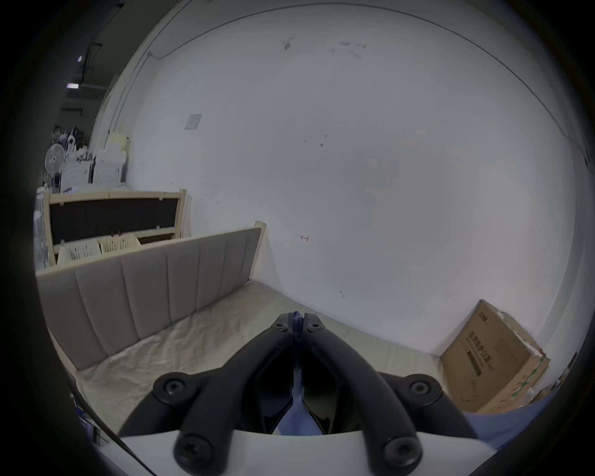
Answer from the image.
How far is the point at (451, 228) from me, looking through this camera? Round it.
72 cm
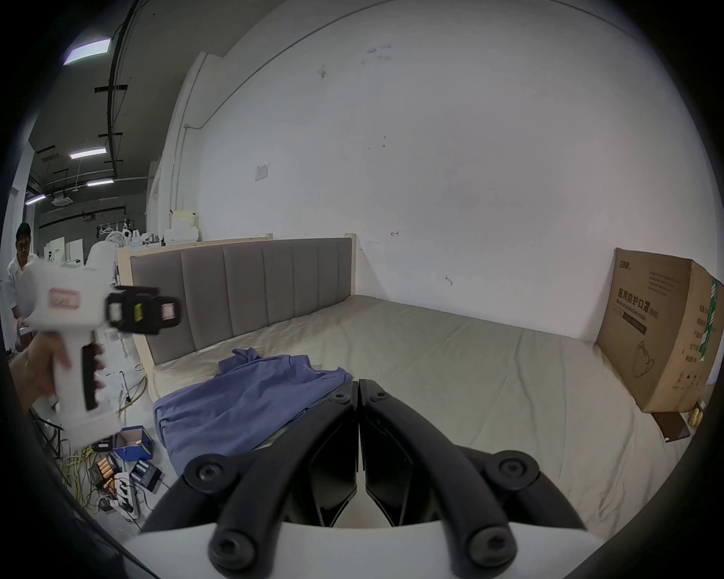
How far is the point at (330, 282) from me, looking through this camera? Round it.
107 cm
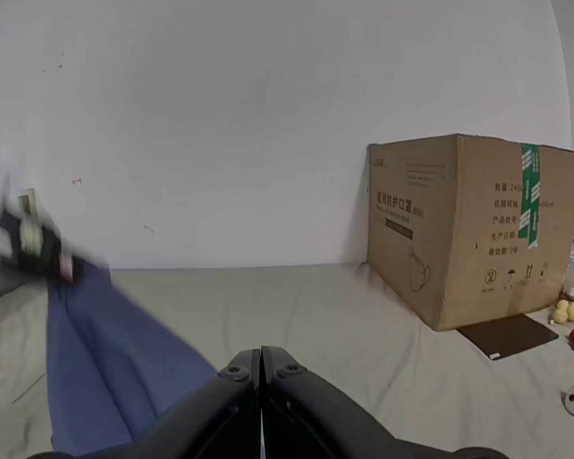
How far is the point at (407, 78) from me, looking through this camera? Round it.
114 cm
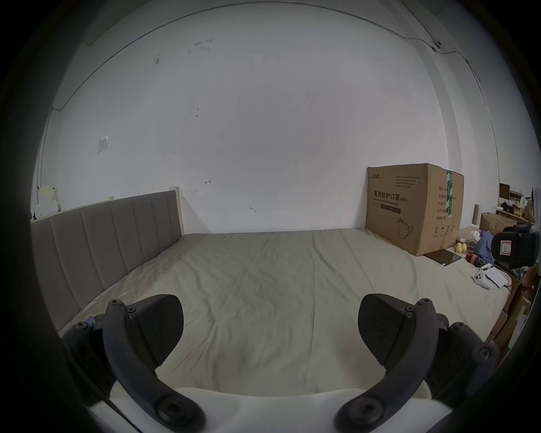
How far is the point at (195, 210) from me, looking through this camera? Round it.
116 cm
